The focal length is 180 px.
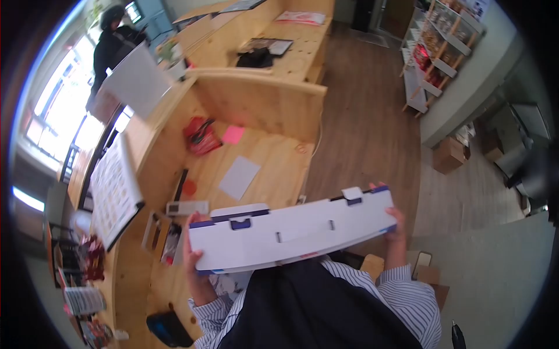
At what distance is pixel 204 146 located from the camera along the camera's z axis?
63.2 cm

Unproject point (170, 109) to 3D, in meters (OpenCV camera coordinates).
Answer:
(-0.362, -0.221, 0.428)

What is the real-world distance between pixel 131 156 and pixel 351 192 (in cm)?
58.3

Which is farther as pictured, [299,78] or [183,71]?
[299,78]

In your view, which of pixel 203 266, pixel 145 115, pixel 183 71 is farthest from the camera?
pixel 183 71

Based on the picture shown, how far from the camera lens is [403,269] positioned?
33.1cm

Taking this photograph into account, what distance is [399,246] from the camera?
13.73 inches

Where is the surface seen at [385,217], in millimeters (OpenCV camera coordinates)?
(212, 78, 348)

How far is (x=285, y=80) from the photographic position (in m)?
0.431

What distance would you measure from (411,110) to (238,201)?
208.9 centimetres

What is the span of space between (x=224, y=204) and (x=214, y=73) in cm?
44.7

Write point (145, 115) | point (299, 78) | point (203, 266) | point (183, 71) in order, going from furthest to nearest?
point (299, 78)
point (183, 71)
point (145, 115)
point (203, 266)

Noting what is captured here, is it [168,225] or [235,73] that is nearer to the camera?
[235,73]

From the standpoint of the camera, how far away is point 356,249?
1.197 meters

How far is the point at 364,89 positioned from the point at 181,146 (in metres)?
2.015

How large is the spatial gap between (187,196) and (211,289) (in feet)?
1.371

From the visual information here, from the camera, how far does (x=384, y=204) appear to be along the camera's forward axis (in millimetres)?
356

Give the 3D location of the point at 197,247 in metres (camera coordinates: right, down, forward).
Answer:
(-0.170, 0.124, 0.289)

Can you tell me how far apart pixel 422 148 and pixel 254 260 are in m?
2.021

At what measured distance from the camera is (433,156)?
4.648 feet

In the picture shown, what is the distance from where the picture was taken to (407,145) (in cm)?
160.2

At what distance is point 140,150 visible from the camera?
37.1cm

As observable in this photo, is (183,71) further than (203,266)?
Yes
